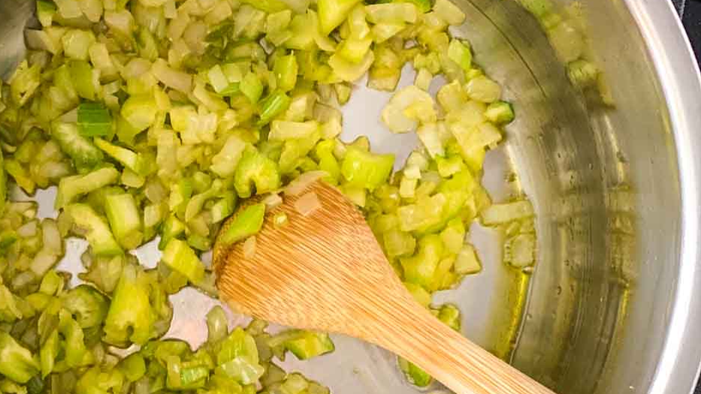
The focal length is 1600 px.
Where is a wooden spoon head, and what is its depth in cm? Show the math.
Pixel: (308, 265)
Endpoints: (216, 277), (385, 257)
Span in pixels = √((385 − 216)² + (277 − 257)²) = 170 px
True span ≈ 4.6 cm
Distance = focal length × true span / span in pixels = 1600 × 4.6 / 170 = 43.3 cm
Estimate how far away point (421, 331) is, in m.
0.41
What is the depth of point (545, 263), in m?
0.46
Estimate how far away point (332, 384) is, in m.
0.47
